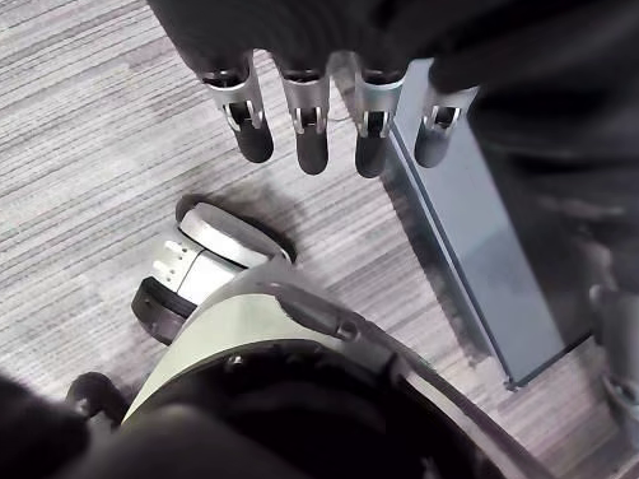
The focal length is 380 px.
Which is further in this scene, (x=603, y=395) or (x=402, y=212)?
(x=603, y=395)

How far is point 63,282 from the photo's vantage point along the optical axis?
1.846ft

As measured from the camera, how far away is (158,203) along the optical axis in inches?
22.86

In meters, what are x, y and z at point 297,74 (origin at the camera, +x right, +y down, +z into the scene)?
(-0.006, -0.046, 0.113)

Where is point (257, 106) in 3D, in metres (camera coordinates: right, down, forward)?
(-0.020, -0.045, 0.137)

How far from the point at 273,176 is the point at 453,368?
1.525 feet

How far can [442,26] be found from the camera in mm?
61

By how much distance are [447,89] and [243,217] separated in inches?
21.38

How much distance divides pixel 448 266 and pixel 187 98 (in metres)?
0.45

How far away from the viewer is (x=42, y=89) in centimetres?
55.1

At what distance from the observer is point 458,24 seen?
6.0 cm

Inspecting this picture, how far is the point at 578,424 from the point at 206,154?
0.88m

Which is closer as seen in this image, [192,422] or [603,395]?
[192,422]

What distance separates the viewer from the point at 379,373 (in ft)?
0.45

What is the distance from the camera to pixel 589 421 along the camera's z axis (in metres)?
0.75

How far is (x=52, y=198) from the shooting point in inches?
22.03

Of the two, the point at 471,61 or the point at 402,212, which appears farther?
the point at 402,212

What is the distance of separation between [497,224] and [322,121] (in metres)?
0.48

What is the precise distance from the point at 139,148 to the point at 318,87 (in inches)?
20.24

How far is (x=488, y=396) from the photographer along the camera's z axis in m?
0.69

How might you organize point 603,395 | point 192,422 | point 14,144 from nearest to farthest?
point 192,422
point 14,144
point 603,395

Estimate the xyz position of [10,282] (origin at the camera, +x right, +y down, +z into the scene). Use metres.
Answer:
(-0.405, 0.058, 0.548)

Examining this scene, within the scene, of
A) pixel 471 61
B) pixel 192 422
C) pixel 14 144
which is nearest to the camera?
pixel 471 61
